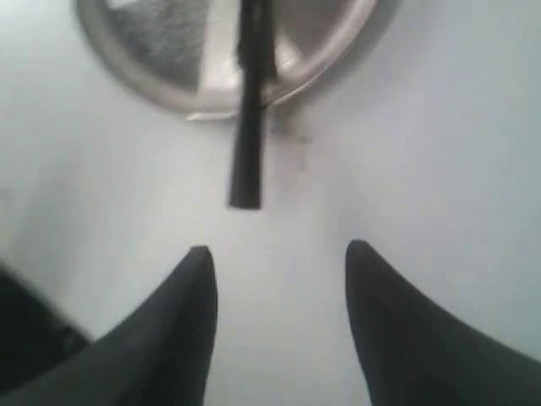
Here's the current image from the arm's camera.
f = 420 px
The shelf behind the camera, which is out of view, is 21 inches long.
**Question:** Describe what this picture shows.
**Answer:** Two dark gripper fingers point toward a long black object that lies partly over a round, grey metallic-looking dish on a pale surface.

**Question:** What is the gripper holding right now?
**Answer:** The gripper doesn't appear to be holding anything, as its two dark fingers are open with a gap between them.

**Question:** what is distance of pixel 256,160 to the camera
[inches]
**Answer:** ~10.6 inches.

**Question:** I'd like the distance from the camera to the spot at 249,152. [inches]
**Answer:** ~10.6 inches.

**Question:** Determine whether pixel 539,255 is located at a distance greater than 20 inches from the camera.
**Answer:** No.

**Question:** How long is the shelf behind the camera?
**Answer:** The shelf behind the camera is 21 inches long.

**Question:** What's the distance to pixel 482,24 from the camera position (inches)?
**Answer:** ~11.2 inches.

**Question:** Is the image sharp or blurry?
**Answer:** The image is blurry, with soft edges throughout.

